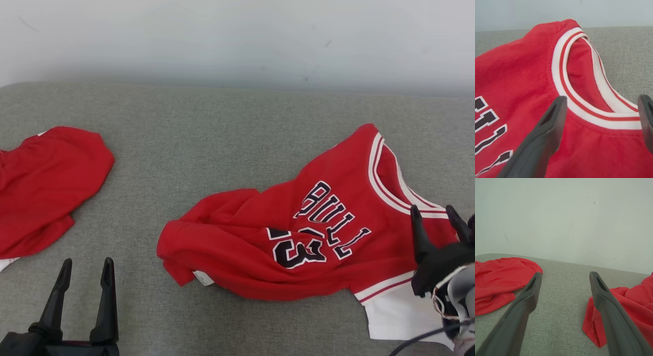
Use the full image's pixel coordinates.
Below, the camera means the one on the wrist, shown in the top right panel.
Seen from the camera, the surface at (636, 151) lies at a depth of 116 mm.
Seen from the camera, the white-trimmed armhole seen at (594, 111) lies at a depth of 152 mm.
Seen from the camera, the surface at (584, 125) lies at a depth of 146 mm.
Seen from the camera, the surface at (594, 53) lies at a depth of 189 mm.
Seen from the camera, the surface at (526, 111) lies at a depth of 166 mm.
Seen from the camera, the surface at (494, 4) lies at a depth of 508 mm.
